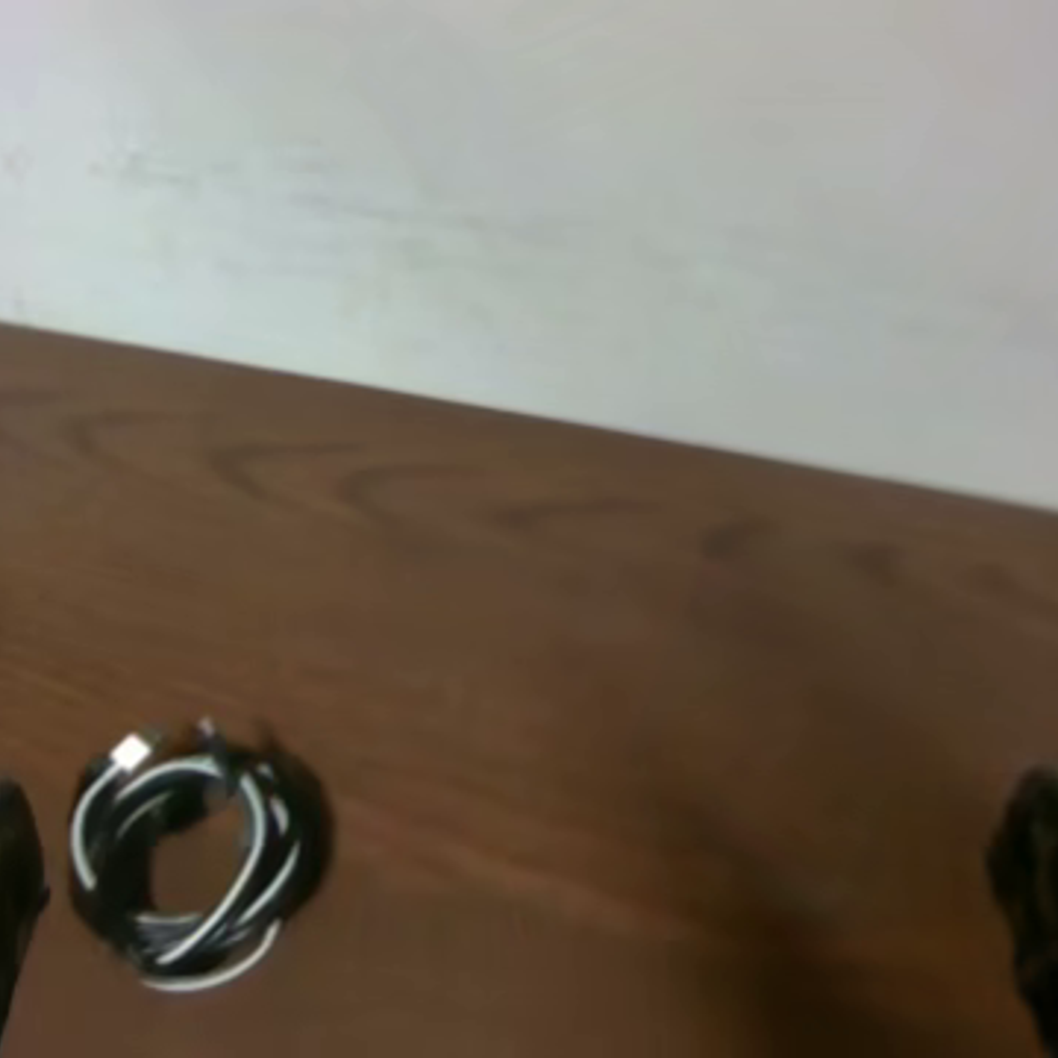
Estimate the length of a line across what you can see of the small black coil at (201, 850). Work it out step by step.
Physical size ≈ 11.5 cm
Endpoints: (107, 756), (281, 931)
Apparent size = √((281 − 107)² + (931 − 756)²) = 247 px
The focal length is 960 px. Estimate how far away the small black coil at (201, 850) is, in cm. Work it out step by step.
Depth = focal length × physical size / apparent size = 960 × 11.5 / 247 = 44.7 cm
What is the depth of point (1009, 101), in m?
0.467
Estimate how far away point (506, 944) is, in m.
0.418
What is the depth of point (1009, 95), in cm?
46.6
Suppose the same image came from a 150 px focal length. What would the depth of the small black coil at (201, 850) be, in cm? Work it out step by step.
Depth = focal length × physical size / apparent size = 150 × 11.5 / 247 = 7.0 cm
